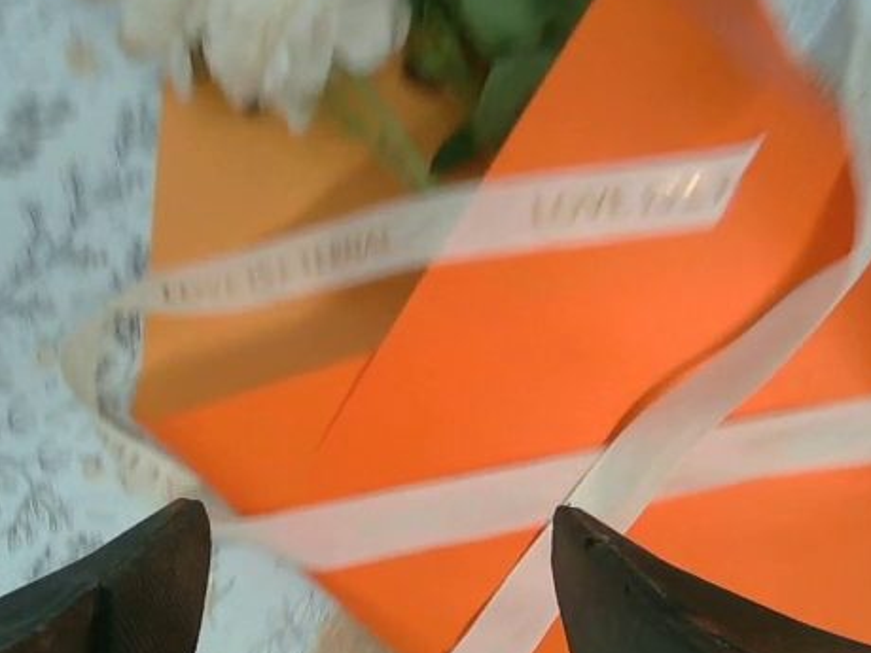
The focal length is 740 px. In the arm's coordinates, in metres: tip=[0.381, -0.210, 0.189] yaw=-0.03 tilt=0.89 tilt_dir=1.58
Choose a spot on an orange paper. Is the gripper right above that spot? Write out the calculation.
Orange paper: pixel (512, 358)
Going straight down, the gripper lands at: (400, 482)
Offset right in the image: about 0.042 m
Offset up in the image: about 0.046 m
Image right, in the arm's axes = (cos(yaw), sin(yaw)) = (cos(-0.03), sin(-0.03)) = (1.000, -0.030)
Image up, in the arm's axes = (-sin(yaw), cos(yaw)) = (0.030, 1.000)
Move = offset right * image right + offset up * image up = 0.042 * (1.000, -0.030) + 0.046 * (0.030, 1.000) = (0.043, 0.045) m
New position = tip + move = (0.381, -0.210) + (0.043, 0.045) = (0.424, -0.165) m
Length of the move = sqrt(0.043^2 + 0.045^2) = 0.062 m
Lined up (within 0.02 m)? 0.062 >= 0.02, so no
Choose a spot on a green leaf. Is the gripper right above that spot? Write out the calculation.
Green leaf: pixel (515, 78)
Going straight down, the gripper lands at: (400, 482)
Offset right in the image: about 0.043 m
Offset up in the image: about 0.151 m
Image right, in the arm's axes = (cos(yaw), sin(yaw)) = (cos(-0.03), sin(-0.03)) = (1.000, -0.030)
Image up, in the arm's axes = (-sin(yaw), cos(yaw)) = (0.030, 1.000)
Move = offset right * image right + offset up * image up = 0.043 * (1.000, -0.030) + 0.151 * (0.030, 1.000) = (0.048, 0.150) m
New position = tip + move = (0.381, -0.210) + (0.048, 0.150) = (0.429, -0.060) m
Length of the move = sqrt(0.048^2 + 0.150^2) = 0.157 m
Lined up (within 0.02 m)? 0.157 >= 0.02, so no
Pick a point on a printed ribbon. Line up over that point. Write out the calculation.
Printed ribbon: pixel (675, 451)
Going straight down, the gripper lands at: (400, 482)
Offset right in the image: about 0.103 m
Offset up in the image: about 0.012 m
Image right, in the arm's axes = (cos(yaw), sin(yaw)) = (cos(-0.03), sin(-0.03)) = (1.000, -0.030)
Image up, in the arm's axes = (-sin(yaw), cos(yaw)) = (0.030, 1.000)
Move = offset right * image right + offset up * image up = 0.103 * (1.000, -0.030) + 0.012 * (0.030, 1.000) = (0.103, 0.009) m
New position = tip + move = (0.381, -0.210) + (0.103, 0.009) = (0.484, -0.201) m
Length of the move = sqrt(0.103^2 + 0.009^2) = 0.103 m
Lined up to begin with (within 0.02 m)? 0.103 >= 0.02, so no
